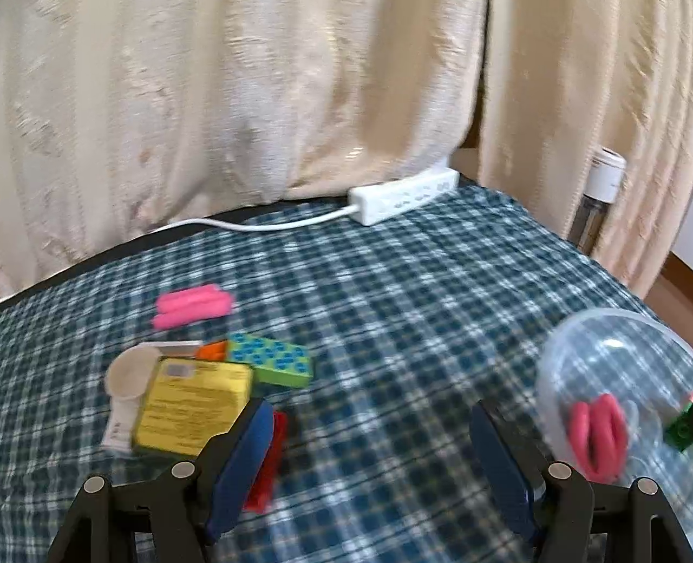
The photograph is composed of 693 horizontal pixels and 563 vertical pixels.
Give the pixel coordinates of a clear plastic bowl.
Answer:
(634, 337)

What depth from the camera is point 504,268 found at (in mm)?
344

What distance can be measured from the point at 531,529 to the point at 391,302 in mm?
256

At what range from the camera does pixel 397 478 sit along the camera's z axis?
0.176 metres

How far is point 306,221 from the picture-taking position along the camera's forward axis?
395 mm

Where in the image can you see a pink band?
(193, 307)

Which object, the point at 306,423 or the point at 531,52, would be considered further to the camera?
the point at 531,52

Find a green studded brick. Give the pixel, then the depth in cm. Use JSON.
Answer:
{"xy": [274, 361], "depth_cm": 22.2}

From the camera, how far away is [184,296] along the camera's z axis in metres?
0.292

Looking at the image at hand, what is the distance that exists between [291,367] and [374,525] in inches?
4.75

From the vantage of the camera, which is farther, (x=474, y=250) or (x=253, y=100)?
(x=474, y=250)

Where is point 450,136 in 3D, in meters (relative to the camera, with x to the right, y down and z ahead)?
(0.133, -0.194, 0.395)

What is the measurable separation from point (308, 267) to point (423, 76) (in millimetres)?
264

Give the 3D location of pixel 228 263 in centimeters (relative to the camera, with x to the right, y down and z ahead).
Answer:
(-13.4, -2.2, 36.4)

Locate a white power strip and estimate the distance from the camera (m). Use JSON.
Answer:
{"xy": [404, 196], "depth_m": 0.434}

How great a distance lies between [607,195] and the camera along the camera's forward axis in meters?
0.498

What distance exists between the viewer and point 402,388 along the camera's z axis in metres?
0.228

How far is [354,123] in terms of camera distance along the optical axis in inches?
17.60

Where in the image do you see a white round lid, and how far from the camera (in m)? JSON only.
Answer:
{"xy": [130, 378], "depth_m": 0.190}

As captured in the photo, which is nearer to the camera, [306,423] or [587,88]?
[306,423]

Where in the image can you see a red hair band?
[599, 437]

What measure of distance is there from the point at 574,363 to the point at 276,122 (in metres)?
0.393

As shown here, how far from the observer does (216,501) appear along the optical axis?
0.062 metres
